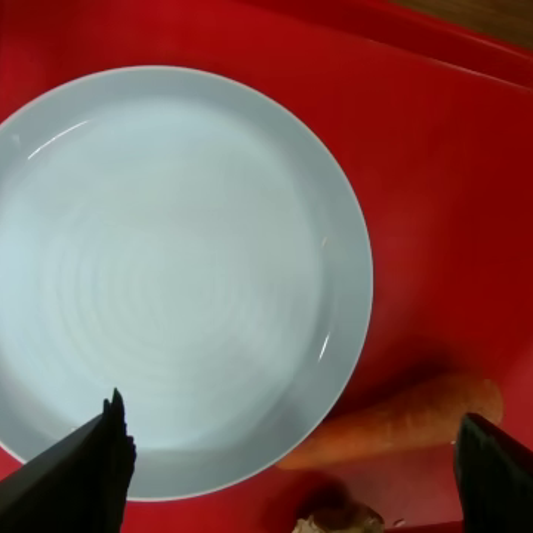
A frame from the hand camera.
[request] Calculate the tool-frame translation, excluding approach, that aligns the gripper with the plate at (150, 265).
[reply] Left by 6.5 cm / down by 2.3 cm.
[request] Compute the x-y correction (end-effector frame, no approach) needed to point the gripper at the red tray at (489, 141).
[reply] Right by 11.8 cm / up by 1.3 cm.
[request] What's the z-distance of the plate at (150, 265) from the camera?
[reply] ~21.8 cm.
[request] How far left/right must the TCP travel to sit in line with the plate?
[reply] Left by 6.5 cm.
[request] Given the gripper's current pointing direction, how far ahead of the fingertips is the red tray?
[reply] ~22.4 cm.
